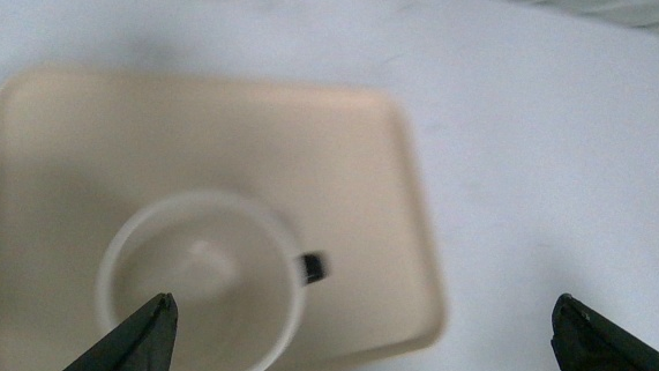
Input: Does the mug at (201,289) lie left or right of the jaws?
Output: left
Input: Along the approach vector, what's the offset from the TCP to the mug at (201,289)? Report lengths in inches. A rough figure will do. Just the number.
Output: 6
